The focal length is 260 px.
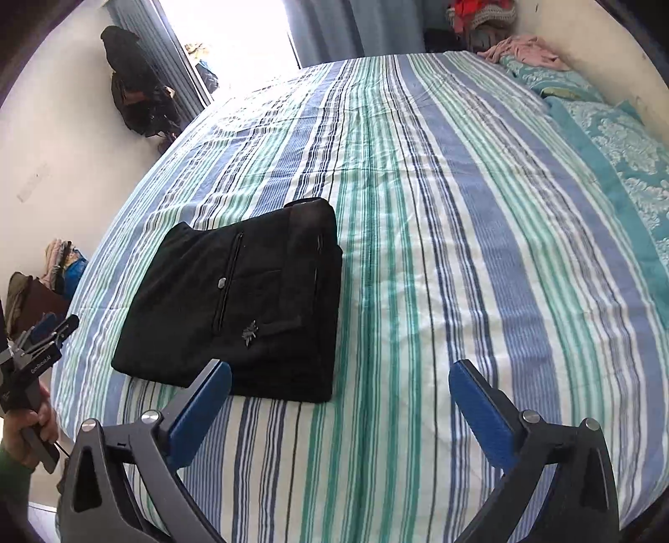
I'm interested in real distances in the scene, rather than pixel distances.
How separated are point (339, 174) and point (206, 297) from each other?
11.35 inches

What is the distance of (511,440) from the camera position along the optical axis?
56 millimetres

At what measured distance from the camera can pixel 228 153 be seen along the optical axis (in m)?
0.570

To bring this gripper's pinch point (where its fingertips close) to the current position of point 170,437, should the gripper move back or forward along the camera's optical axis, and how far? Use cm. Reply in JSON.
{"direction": "back", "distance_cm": 7.1}

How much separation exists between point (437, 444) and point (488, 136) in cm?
55.3

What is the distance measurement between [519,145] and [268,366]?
0.581 m

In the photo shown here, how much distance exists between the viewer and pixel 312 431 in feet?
0.663

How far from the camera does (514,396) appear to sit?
7.00 inches

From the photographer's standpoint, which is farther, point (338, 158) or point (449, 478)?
point (338, 158)

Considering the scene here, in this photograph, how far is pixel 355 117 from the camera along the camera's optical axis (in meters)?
0.528

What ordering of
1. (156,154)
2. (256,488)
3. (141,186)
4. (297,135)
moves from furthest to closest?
(156,154), (141,186), (297,135), (256,488)

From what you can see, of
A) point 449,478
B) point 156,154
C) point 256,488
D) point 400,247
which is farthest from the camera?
point 156,154

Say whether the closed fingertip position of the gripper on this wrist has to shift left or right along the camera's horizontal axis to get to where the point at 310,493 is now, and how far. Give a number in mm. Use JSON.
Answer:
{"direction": "left", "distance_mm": 26}

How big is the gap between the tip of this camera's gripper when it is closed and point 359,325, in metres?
0.127

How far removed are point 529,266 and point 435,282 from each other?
0.127 m

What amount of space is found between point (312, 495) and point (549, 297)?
0.315 metres

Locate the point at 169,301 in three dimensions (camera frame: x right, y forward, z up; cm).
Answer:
(-20.9, 27.1, -1.7)

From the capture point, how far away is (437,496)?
0.490ft

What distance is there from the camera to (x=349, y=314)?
10.41 inches

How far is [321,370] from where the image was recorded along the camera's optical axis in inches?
8.18

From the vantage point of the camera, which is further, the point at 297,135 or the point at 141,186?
the point at 141,186

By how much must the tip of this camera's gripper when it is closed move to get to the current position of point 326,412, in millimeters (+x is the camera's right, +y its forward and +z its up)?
(-12, 81, -74)

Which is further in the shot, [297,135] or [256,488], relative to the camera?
[297,135]

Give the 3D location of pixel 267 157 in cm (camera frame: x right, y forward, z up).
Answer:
(-15.6, 49.7, 28.7)

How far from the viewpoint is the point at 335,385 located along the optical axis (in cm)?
22.3

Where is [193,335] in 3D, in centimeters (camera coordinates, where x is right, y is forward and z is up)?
(-15.4, 23.9, -5.0)

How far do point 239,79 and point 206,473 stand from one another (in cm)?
350.5
